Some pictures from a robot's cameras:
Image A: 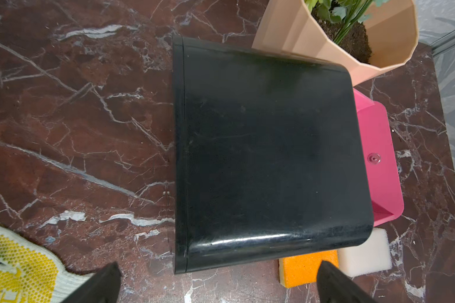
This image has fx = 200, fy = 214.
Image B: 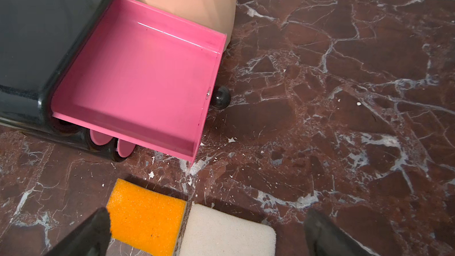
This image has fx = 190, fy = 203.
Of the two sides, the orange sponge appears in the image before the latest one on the right.
